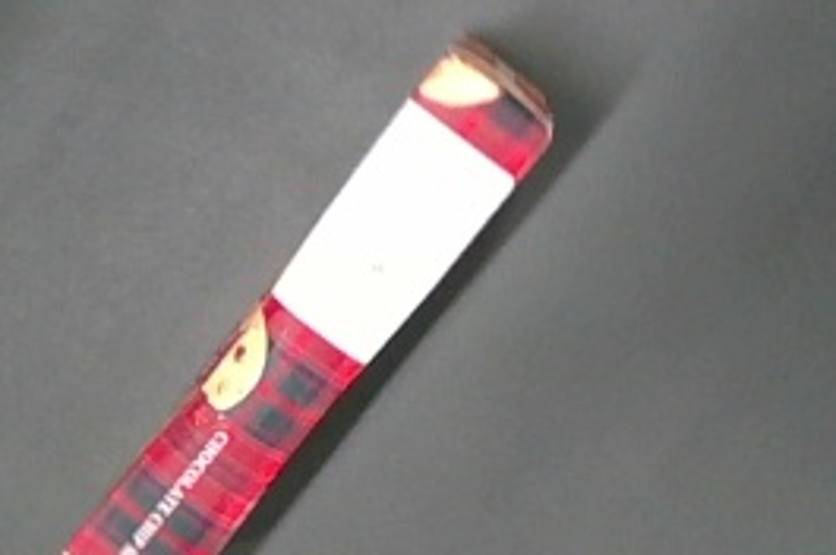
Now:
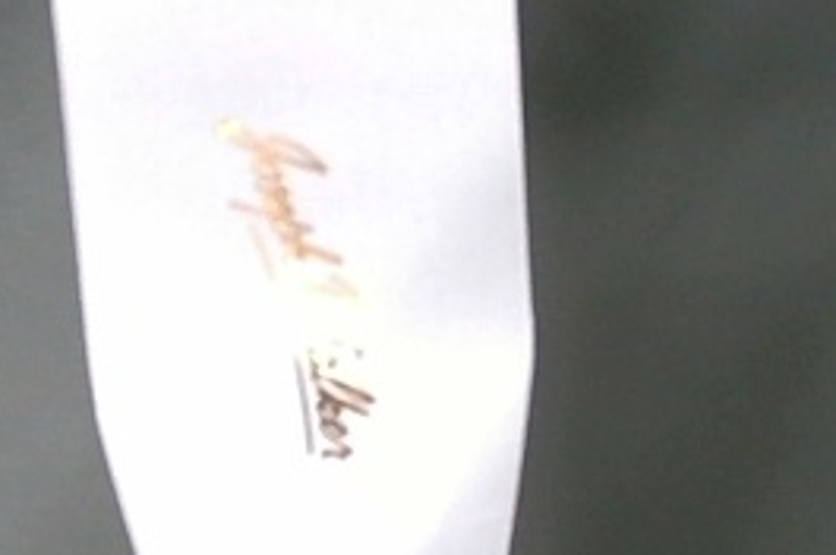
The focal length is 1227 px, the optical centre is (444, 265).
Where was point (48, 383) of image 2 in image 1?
[201, 130]
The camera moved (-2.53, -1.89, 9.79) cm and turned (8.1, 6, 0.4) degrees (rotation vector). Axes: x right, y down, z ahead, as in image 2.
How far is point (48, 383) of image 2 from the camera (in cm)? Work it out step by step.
Match in image 1: (201, 130)
Lens distortion: small
Corrected for the turn = (201, 130) rotated by (-8.1, -6, -0.4) degrees = (65, 305)
Shift in y = 305 - 383 = -78 px
Pixels from centre = 305 - 265 = 40 px
Depth = (focal length · move down - pixels from centre · move ahead) / shift = (1227 · (-1.89) - 40 · 9.79) / (-78) = (-2319.03 - 391.6) / (-78) = -2710.63 / (-78) = 34.8 cm
